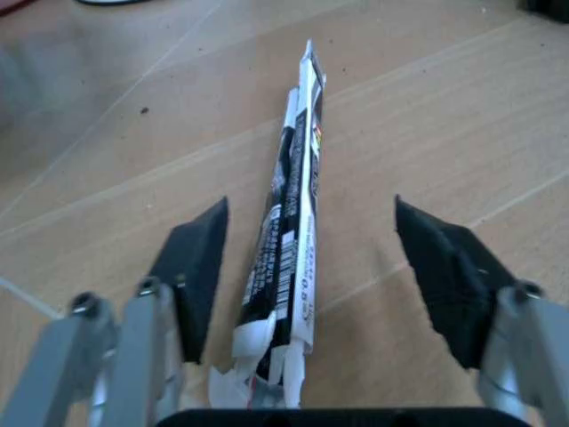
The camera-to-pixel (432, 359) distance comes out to 15.2 cm.
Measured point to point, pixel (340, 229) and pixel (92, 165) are 23.4 cm apart.
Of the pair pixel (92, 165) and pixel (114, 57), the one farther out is pixel (114, 57).
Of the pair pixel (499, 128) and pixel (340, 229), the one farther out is pixel (499, 128).
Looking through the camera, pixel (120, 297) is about 19.1 cm away.
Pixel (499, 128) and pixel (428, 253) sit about 18.3 cm from each other.
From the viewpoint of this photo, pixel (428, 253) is 11.4 cm away.
